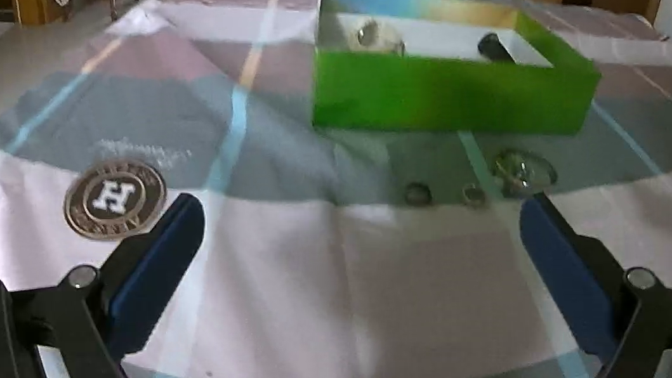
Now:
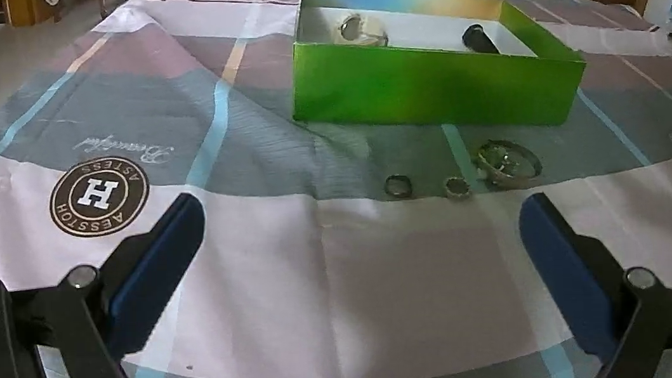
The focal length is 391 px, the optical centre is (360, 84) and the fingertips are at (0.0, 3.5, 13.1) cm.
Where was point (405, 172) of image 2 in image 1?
[424, 179]
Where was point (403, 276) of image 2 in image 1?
[420, 282]
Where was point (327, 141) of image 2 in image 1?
[345, 147]
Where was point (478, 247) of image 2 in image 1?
[489, 253]
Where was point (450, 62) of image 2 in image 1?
[466, 70]
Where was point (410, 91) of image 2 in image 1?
[427, 99]
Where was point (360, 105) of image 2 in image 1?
[376, 112]
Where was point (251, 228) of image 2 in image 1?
[268, 233]
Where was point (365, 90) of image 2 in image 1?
[381, 97]
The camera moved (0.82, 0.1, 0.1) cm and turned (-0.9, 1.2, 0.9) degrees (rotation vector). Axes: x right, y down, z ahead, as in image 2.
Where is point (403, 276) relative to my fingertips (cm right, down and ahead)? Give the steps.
Same point in image 1: (420, 282)
Lens distortion: too large to triangulate
Estimated depth ≈ 20.6 cm
Right of the camera ≈ 2.4 cm
Down from the camera ≈ 11.1 cm
From the fingertips = (right, down, depth) - fingertips = (2.4, 11.1, 20.6) - (0.0, 3.5, 13.1) = (2.4, 7.6, 7.5) cm
Between the fingers? no
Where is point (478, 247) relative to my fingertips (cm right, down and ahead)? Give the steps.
Same point in image 1: (489, 253)
Lens distortion: too large to triangulate
Estimated depth ≈ 22.8 cm
Right of the camera ≈ 7.6 cm
Down from the camera ≈ 10.5 cm
From the fingertips = (right, down, depth) - fingertips = (7.6, 10.5, 22.8) - (0.0, 3.5, 13.1) = (7.6, 7.0, 9.7) cm
Between the fingers? no
